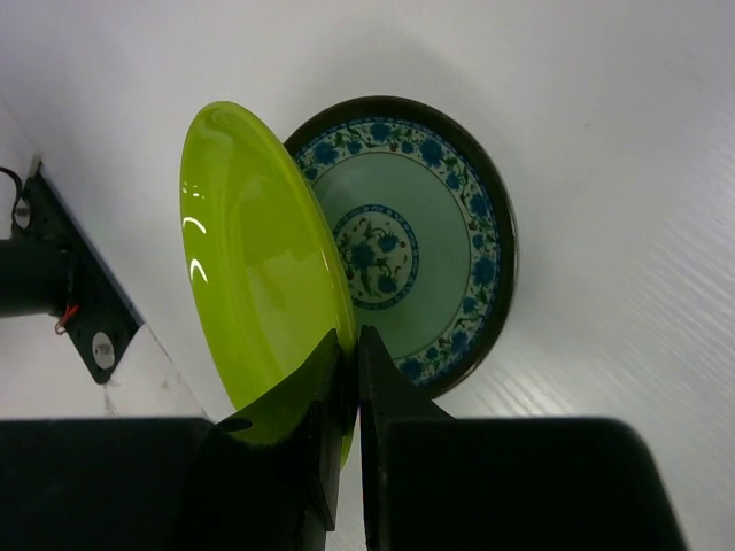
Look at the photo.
depth reading for the surface at column 422, row 68 = 21.0 centimetres.
pixel of the lime green plate = column 255, row 265
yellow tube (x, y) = No yellow tube in view.
true distance the teal-blue patterned plate at column 426, row 237 to the surface at column 574, row 160 = 7.1 centimetres.
